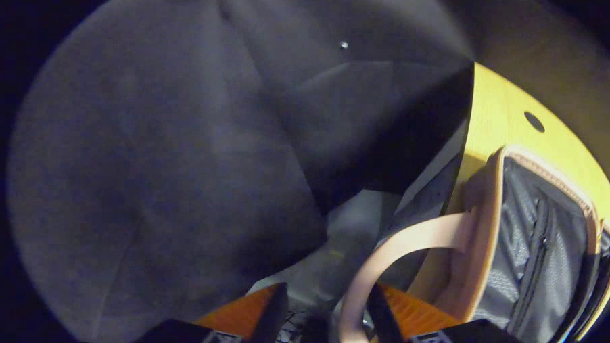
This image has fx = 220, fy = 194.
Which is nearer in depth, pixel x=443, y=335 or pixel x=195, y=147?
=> pixel x=443, y=335
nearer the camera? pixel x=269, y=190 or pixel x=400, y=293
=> pixel x=400, y=293
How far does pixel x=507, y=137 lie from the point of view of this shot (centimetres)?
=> 21.5 cm
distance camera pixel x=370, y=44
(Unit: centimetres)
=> 31.0 cm
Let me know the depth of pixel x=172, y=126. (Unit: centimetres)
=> 23.0 cm
